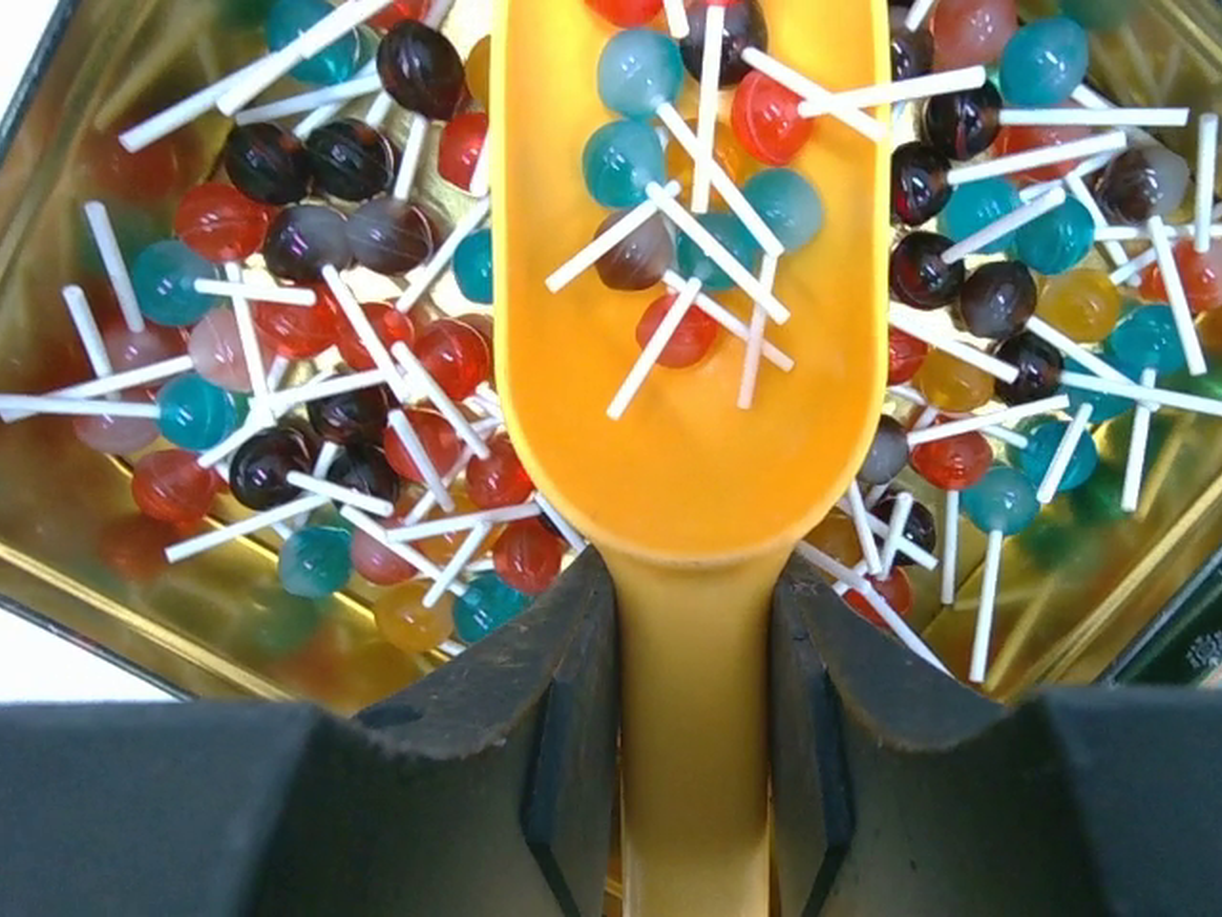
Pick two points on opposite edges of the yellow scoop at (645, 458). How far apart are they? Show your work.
Real size ≈ 5.1 cm
Opposite edges: (522, 458), (862, 458)
Apparent size = 862 - 522 = 340 px
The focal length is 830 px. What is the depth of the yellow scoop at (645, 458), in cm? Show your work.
Distance from the camera = focal length × real size / apparent size = 830 × 5.1 / 340 = 12.4 cm
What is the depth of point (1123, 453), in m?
0.155
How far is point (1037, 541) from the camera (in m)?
0.166
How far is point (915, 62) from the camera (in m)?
0.139
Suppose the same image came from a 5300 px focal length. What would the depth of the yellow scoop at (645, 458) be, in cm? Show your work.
Distance from the camera = focal length × real size / apparent size = 5300 × 5.1 / 340 = 79.5 cm
